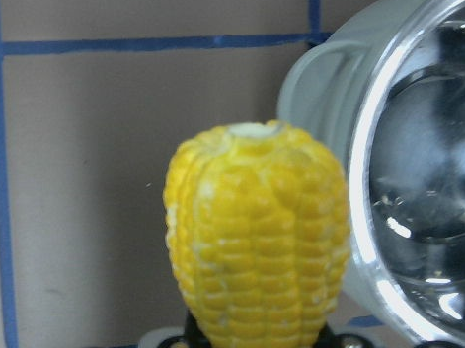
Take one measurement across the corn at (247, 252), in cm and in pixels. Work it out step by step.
Physical size ≈ 4.9 cm
Opposite edges: (169, 256), (348, 247)
Apparent size = √((348 − 169)² + (256 − 247)²) = 179 px
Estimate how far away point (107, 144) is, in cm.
36.2
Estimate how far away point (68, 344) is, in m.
0.369
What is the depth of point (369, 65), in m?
0.243
